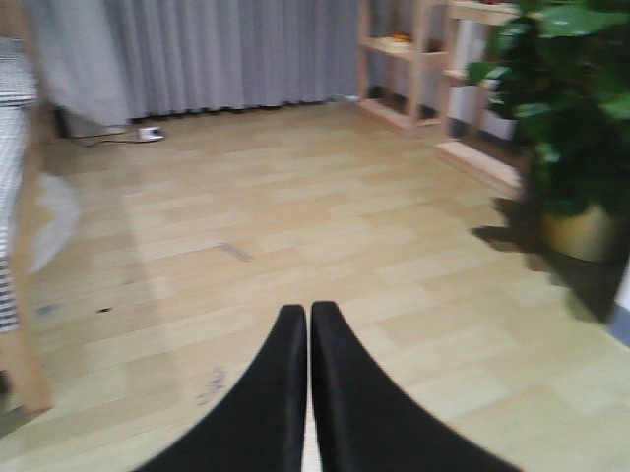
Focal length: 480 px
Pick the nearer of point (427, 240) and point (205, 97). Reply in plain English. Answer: point (427, 240)
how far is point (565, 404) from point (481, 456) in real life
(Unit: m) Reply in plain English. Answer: Best guess: 1.20 m.
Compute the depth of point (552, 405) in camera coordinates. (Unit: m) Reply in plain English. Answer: Approximately 1.07 m.
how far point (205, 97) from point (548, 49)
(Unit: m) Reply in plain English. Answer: 2.33 m
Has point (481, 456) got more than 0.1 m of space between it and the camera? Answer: no
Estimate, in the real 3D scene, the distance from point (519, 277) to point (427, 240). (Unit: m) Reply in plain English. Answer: That's roughly 0.31 m.
